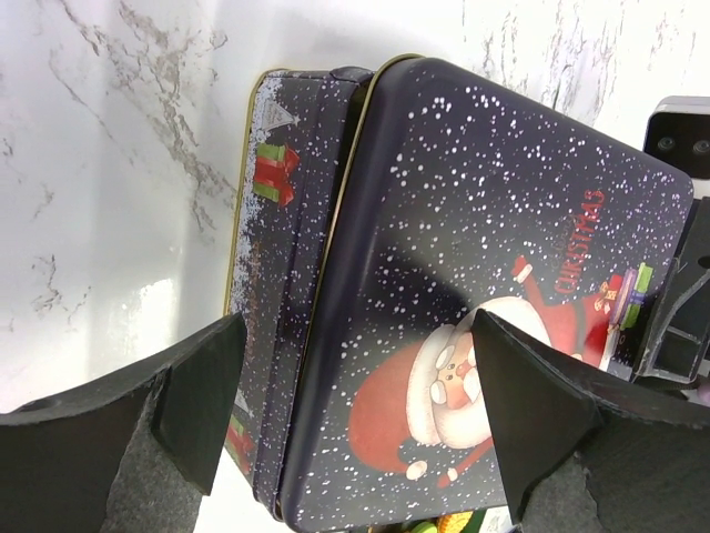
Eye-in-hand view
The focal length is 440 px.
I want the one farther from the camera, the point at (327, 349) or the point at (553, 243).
The point at (553, 243).
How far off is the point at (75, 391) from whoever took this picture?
8.4 centimeters.
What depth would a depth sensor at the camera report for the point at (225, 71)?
15.2 centimeters.
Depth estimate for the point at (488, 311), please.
13.9 centimeters.
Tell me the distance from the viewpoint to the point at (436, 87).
11.7 centimeters.
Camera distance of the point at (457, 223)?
13.5 centimeters.
